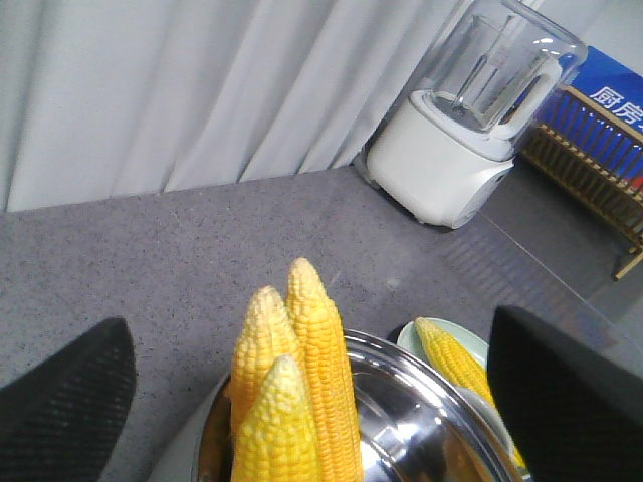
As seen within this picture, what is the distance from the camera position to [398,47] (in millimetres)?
755

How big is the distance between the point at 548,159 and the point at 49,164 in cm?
124.6

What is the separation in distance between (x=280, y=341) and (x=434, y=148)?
0.61 meters

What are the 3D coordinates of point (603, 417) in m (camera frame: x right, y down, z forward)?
(0.047, 0.031, 0.080)

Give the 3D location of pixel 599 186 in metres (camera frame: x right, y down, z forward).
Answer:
(0.732, -0.089, 1.268)

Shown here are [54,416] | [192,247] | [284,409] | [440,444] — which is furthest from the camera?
[192,247]

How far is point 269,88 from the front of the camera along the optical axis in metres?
0.64

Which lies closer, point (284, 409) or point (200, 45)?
point (284, 409)

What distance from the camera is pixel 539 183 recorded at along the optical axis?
4.599ft

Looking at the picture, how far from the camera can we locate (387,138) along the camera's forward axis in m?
0.86

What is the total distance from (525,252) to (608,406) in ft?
3.28

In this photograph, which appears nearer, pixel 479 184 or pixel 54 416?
pixel 54 416

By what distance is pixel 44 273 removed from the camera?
46.3cm

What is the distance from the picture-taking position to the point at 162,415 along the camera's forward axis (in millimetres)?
411

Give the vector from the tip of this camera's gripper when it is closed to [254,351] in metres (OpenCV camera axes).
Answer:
(-0.029, 0.039, 0.142)

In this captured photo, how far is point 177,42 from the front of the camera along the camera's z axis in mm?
499

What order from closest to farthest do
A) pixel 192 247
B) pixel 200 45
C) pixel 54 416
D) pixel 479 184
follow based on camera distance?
pixel 54 416, pixel 200 45, pixel 192 247, pixel 479 184

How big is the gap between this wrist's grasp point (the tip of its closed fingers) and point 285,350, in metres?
0.15

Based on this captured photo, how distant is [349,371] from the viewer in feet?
1.08

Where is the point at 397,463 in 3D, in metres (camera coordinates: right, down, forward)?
(0.069, 0.191, 0.396)

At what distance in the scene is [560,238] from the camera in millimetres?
1141

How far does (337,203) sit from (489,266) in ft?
1.00

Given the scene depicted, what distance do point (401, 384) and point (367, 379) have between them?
2.7cm

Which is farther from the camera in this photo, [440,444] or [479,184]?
[479,184]

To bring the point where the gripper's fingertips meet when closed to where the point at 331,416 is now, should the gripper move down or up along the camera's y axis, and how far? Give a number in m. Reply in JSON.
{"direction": "down", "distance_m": 0.094}

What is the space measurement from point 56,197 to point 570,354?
0.53 meters

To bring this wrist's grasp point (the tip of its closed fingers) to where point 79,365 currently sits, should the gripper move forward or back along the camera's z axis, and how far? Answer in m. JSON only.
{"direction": "back", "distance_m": 0.027}
